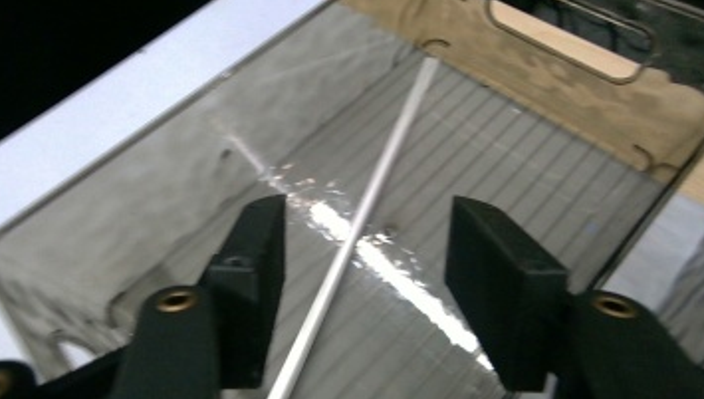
Q: What's the distance to the spot at pixel (587,74) from the camera position?
A. 42.9 cm
B. 23.1 cm
A: B. 23.1 cm
Q: Which object has the greater depth, the spot at pixel (284,88) or the spot at pixel (258,241)?
A. the spot at pixel (258,241)
B. the spot at pixel (284,88)
A: B. the spot at pixel (284,88)
Q: Of the spot at pixel (518,64) and the spot at pixel (421,265), which is a longer way from the camera?
A. the spot at pixel (421,265)
B. the spot at pixel (518,64)
A: B. the spot at pixel (518,64)
Q: depth from camera for the thin pale stick at (365,209)
A. 10.5 cm
B. 22.3 cm
A: B. 22.3 cm
Q: How far does the spot at pixel (637,48) lie from the point of view of this shot?
A. 21.2 cm
B. 10.5 cm
A: A. 21.2 cm
Q: Taking 20 cm as the threshold, is the spot at pixel (42,179) beyond it from the camera?
A. No
B. Yes
A: B. Yes
